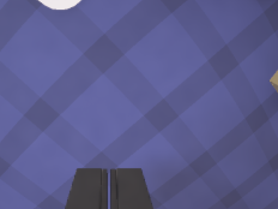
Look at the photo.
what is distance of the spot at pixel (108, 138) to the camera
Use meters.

0.142 m

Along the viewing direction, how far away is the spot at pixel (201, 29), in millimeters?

129 mm

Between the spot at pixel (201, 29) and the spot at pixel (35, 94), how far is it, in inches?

3.7 in

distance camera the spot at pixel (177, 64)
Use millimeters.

134 mm

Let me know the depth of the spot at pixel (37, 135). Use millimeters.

134 mm

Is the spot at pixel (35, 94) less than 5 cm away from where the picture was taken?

No

